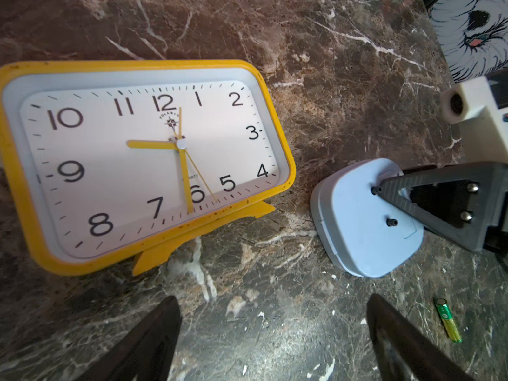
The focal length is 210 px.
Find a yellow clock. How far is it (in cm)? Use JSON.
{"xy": [137, 164], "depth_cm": 12.3}
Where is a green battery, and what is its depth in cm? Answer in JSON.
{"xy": [447, 319], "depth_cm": 26.9}
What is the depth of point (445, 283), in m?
0.30
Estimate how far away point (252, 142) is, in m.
0.16
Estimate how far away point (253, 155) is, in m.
0.16
